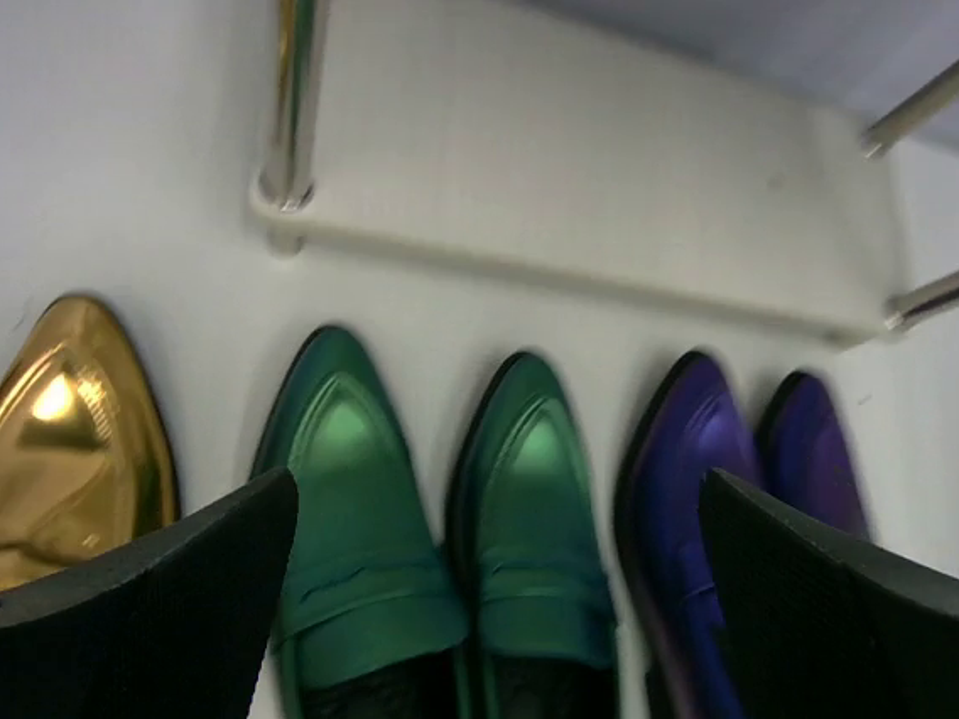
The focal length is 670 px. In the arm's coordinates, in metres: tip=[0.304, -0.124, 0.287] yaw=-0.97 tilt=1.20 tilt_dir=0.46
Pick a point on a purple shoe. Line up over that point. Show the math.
Purple shoe: pixel (691, 431)
Where the gripper would land: (368, 557)
Gap right in the picture ~ 0.209 m
Gap up in the picture ~ 0.088 m
Picture right, in the arm's axes = (cos(yaw), sin(yaw)) = (cos(-0.97), sin(-0.97)) = (0.565, -0.825)
Picture up, in the arm's axes = (-sin(yaw), cos(yaw)) = (0.825, 0.565)
Move = gap right * picture right + gap up * picture up = 0.209 * (0.565, -0.825) + 0.088 * (0.825, 0.565) = (0.191, -0.123) m
New position = tip + move = (0.304, -0.124) + (0.191, -0.123) = (0.495, -0.247) m
Distance to move = sqrt(0.191**2 + (-0.123)**2) = 0.227 m
Already lined up (within 0.02 m)? 0.227 >= 0.02, so no
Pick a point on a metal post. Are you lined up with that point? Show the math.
Metal post: pixel (286, 181)
Where the gripper would land: (368, 557)
Gap right in the picture ~ -0.057 m
Gap up in the picture ~ 0.192 m
Picture right, in the arm's axes = (cos(yaw), sin(yaw)) = (cos(-0.97), sin(-0.97)) = (0.565, -0.825)
Picture up, in the arm's axes = (-sin(yaw), cos(yaw)) = (0.825, 0.565)
Move = gap right * picture right + gap up * picture up = -0.057 * (0.565, -0.825) + 0.192 * (0.825, 0.565) = (0.126, 0.156) m
New position = tip + move = (0.304, -0.124) + (0.126, 0.156) = (0.430, 0.032) m
Distance to move = sqrt(0.126**2 + 0.156**2) = 0.201 m
Lined up (within 0.02 m)? 0.201 >= 0.02, so no
